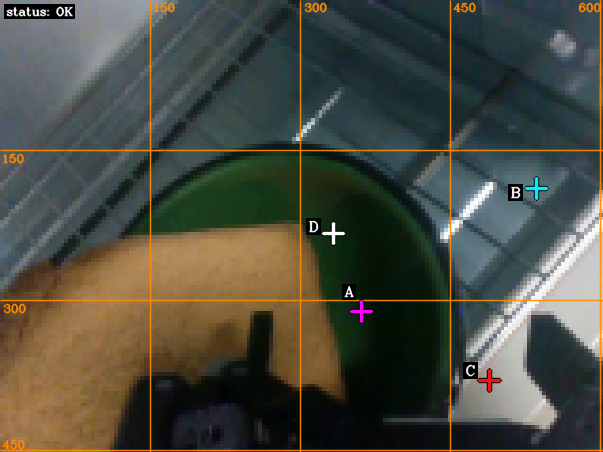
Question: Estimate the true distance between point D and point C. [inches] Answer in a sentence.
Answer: A string stretched from point D to point C would measure 3.7in.

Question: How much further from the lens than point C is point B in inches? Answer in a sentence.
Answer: Point B is more remote from the camera than point C by 1.5in.

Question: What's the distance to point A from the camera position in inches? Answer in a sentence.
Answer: Point A sits 9.4in from the camera.

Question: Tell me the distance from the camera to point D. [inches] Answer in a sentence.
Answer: The camera depth at point D is 9.7in.

